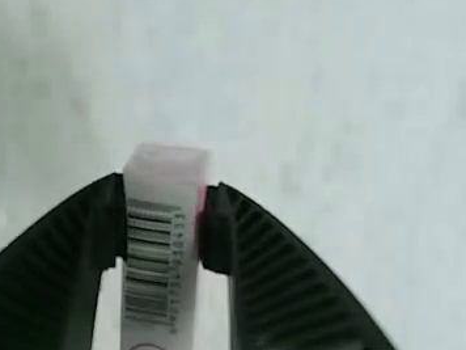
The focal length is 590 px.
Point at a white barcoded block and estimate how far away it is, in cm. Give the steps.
Pixel: (156, 310)
Edges: (122, 278), (197, 284)
Apparent size = √((197 - 122)² + (284 - 278)²) = 75 px
Real size ≈ 1.7 cm
Distance from the camera = focal length · real size / apparent size = 590 · 1.7 / 75 = 13.4 cm
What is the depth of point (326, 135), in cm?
22.5
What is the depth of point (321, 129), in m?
0.225
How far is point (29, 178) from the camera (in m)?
0.221
